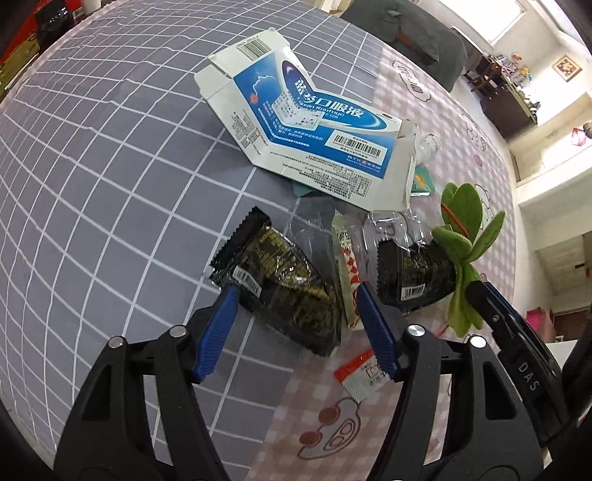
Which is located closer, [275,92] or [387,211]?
[387,211]

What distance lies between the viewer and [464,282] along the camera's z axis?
0.477ft

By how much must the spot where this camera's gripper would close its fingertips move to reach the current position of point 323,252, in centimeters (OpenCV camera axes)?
(1.8, -1.8, 2.6)

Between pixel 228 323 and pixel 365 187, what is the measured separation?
11.6 cm

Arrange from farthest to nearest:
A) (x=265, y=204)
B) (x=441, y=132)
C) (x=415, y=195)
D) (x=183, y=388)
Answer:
(x=441, y=132) → (x=415, y=195) → (x=265, y=204) → (x=183, y=388)

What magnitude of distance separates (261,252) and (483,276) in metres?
0.26

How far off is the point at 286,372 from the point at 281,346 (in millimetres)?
19

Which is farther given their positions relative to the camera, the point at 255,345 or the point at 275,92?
the point at 275,92

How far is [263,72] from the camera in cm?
14.6

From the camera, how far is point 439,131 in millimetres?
251

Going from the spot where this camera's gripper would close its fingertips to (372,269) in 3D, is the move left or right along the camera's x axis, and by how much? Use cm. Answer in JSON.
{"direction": "right", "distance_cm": 5.7}

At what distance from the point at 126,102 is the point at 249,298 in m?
0.21

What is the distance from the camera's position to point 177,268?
0.13m

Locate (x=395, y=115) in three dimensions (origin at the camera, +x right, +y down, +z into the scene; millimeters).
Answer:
(114, -131, 226)

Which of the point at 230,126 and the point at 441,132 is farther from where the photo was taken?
the point at 441,132

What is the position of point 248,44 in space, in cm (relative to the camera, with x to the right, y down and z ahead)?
(-3.9, -14.7, 13.6)

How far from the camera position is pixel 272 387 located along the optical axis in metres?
0.12

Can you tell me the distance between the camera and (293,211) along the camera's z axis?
0.16m

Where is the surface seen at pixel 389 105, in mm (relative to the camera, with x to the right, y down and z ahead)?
(110, -147, 229)

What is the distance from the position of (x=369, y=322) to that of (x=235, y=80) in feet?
0.55

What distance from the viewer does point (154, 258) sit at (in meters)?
0.12

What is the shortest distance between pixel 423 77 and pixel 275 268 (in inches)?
16.45

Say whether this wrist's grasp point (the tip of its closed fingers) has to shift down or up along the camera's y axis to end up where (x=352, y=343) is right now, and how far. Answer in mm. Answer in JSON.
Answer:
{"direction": "down", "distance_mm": 47}

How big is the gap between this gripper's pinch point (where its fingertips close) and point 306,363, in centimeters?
5.5

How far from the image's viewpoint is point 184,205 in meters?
0.14

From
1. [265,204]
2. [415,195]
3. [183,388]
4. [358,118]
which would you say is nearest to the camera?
[183,388]

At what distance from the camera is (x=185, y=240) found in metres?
0.13
